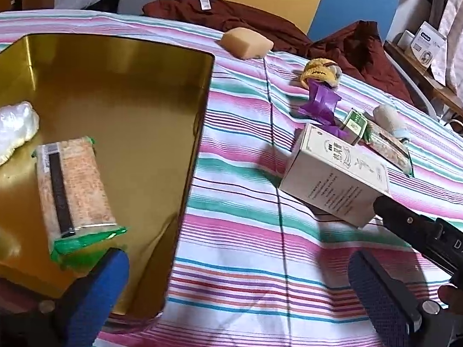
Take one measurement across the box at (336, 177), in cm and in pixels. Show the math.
Real span ≈ 6.7 cm
Edge pixels: (321, 209), (353, 145)
Apparent span = √((353 − 321)² + (209 − 145)²) = 72 px
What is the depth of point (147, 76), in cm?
30.2
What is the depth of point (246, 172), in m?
0.25
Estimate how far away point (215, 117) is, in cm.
28.9
